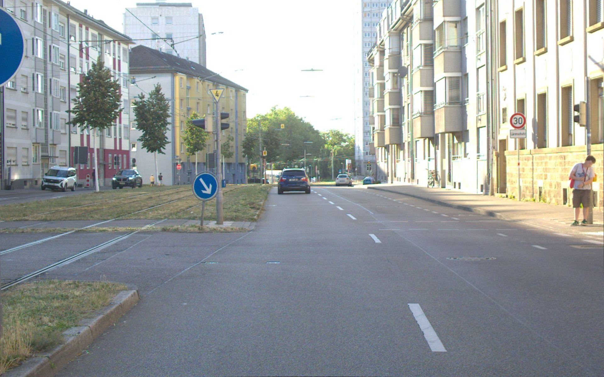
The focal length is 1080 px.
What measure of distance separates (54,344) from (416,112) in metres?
70.7

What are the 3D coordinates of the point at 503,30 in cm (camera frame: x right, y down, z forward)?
(854, -644, 4525)

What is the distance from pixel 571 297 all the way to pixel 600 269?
3.30 m

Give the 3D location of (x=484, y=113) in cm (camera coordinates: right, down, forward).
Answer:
(855, -328, 4994)

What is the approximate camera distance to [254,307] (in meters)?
11.4

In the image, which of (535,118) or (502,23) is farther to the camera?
(502,23)

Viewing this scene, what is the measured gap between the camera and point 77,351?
27.0ft

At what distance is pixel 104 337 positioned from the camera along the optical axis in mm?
9219

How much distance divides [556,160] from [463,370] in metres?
29.4

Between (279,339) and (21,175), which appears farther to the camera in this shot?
(21,175)

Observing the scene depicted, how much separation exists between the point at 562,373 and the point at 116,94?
2167 inches

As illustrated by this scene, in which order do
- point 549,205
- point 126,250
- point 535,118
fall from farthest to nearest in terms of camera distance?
point 535,118, point 549,205, point 126,250

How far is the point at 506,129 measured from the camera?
4529 centimetres

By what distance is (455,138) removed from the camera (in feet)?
193

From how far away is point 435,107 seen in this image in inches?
2487

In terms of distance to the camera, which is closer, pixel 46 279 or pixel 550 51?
pixel 46 279

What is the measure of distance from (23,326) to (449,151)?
53.2m

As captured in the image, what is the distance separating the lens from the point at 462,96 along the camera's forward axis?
2108 inches

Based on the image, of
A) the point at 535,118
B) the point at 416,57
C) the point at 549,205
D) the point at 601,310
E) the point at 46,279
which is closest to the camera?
the point at 601,310

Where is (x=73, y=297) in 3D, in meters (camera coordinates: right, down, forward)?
(-2.31, 1.15, 10.99)

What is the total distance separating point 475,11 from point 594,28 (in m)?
20.0

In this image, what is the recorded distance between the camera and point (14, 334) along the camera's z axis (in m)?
8.77

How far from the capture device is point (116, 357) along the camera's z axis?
8.37 metres
